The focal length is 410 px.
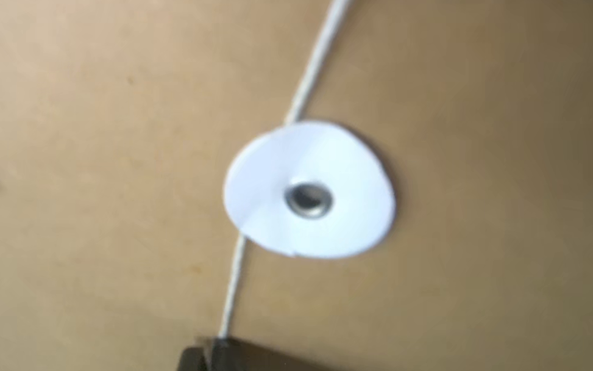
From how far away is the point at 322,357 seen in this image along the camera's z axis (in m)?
0.085

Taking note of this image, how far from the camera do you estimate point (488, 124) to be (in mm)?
58

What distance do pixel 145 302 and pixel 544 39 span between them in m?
0.085

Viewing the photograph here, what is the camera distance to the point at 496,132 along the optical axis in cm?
5.9

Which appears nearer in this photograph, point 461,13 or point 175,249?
point 461,13

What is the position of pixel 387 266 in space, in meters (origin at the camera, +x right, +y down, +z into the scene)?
(0.013, 0.011, 0.070)

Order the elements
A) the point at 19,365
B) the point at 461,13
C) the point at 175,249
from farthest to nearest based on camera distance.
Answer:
the point at 19,365
the point at 175,249
the point at 461,13

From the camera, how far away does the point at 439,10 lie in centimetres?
5.2

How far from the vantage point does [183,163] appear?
0.238 feet

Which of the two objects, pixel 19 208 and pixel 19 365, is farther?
pixel 19 365

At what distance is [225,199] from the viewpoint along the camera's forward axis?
0.073 m

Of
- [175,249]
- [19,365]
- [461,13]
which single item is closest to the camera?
[461,13]

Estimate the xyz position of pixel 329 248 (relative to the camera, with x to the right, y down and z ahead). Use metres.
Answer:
(0.004, 0.009, 0.070)

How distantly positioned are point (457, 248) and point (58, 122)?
7.1cm

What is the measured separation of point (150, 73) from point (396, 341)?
60mm

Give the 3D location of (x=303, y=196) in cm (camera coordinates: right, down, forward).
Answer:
(0.0, 0.1, 6.8)

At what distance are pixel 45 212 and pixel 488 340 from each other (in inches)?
3.47

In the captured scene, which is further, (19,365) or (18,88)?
(19,365)

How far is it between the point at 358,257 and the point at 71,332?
0.086 m

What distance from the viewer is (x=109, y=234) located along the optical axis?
8.5 centimetres

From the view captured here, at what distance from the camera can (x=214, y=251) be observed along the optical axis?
80 millimetres

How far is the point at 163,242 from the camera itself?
3.25 inches
